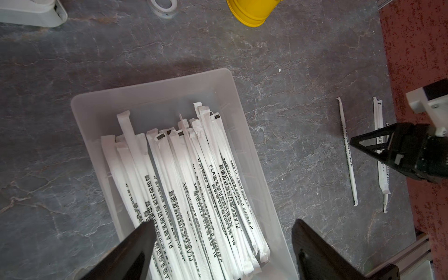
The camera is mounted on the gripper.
With respect to the gripper, is the storage box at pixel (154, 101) located on the left or on the right?
Answer: Left.
What's the planar correction from the current tool axis to the yellow cup in cm?
Answer: Right: 5.2 cm / up: 15.0 cm.
how far forward along the approach axis is the storage box relative to the finger tips
Measure in cm.
Answer: 15.6 cm.
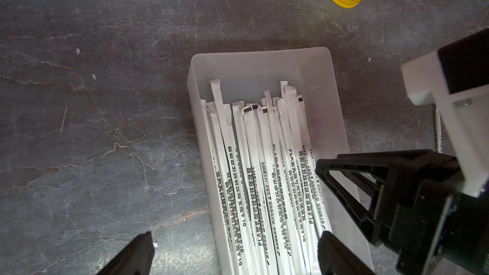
With respect to the gripper, is the storage box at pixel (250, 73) located on the left or on the right?
Answer: Right.
how far forward along the approach axis is the storage box relative to the finger tips
Measure in cm.
Answer: 19.9 cm.
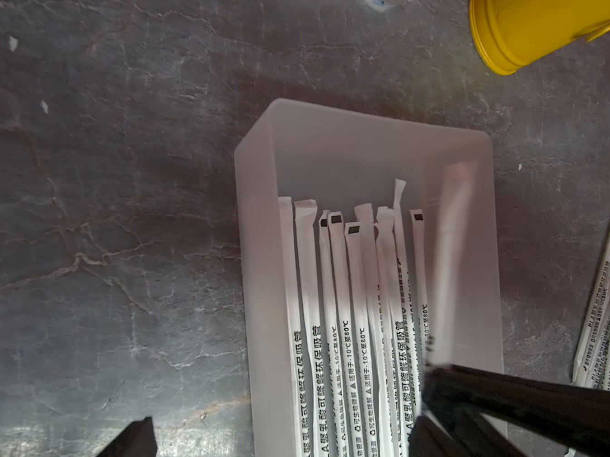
With respect to the gripper, is the yellow cup located on the left or on the right?
Answer: Right.
how far forward along the approach axis is the yellow cup relative to the finger tips
Measure in cm.
Answer: 26.8 cm.
